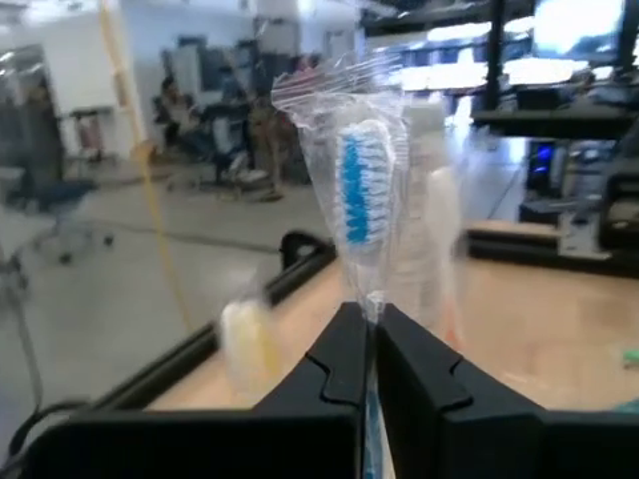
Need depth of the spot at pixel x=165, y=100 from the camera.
475 centimetres

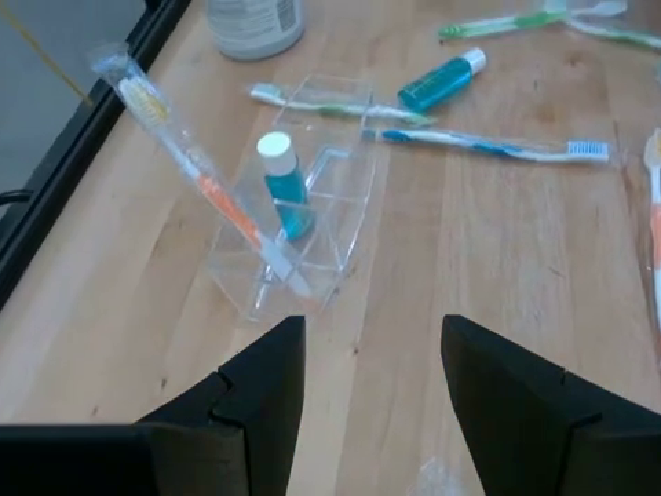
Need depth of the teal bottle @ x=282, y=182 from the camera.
30 centimetres

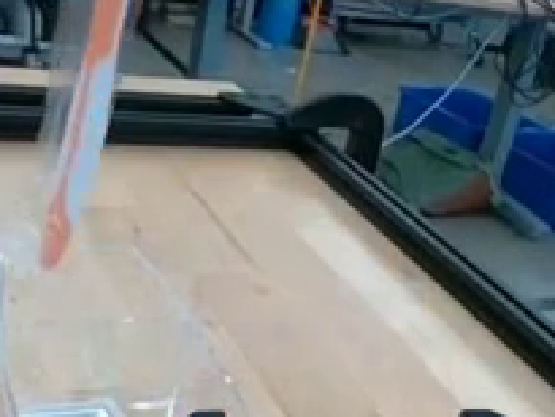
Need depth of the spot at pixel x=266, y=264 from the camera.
54 centimetres

